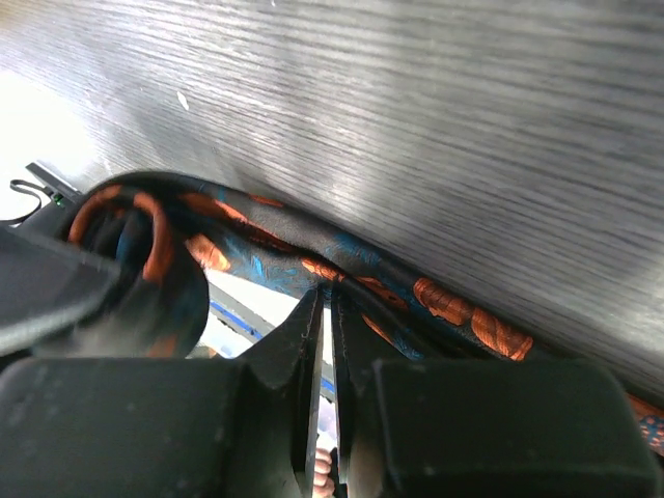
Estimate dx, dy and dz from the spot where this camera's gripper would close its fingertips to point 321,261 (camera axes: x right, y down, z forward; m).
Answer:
(-0.001, -0.014, -0.022)

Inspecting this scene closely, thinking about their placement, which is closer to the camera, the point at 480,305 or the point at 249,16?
the point at 249,16

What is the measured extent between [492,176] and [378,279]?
52 mm

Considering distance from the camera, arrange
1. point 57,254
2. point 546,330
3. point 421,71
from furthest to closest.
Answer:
point 57,254
point 546,330
point 421,71

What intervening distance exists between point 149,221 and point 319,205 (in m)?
0.06

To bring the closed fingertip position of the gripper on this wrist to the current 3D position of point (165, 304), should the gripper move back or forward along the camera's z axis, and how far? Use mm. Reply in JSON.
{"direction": "back", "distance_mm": 32}

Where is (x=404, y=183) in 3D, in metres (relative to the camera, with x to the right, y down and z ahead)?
(0.015, -0.014, 0.085)

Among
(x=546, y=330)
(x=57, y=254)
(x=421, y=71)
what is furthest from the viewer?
(x=57, y=254)

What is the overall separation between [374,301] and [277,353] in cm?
4.1

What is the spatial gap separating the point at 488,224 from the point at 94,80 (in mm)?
153

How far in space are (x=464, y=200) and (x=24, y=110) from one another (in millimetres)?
321

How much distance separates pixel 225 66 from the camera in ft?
0.31

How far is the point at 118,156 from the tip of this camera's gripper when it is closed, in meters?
0.14

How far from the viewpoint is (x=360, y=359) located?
3.17 inches

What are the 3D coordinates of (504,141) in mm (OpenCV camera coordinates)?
(26, -16, 62)

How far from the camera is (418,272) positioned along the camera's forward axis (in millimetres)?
108

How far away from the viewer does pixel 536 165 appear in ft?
0.20

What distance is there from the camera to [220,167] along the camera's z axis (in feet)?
0.46

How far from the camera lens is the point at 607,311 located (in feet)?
0.25

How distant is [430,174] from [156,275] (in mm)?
81

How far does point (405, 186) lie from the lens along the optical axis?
0.280ft

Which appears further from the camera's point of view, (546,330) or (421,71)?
(546,330)

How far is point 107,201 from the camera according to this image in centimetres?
12.8

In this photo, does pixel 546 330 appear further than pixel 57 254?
No

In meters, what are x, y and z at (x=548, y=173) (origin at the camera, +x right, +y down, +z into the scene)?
(0.033, -0.011, 0.062)

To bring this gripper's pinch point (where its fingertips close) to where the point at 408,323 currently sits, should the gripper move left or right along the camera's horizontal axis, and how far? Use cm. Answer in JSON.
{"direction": "right", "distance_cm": 2.4}

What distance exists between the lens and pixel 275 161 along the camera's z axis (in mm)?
112
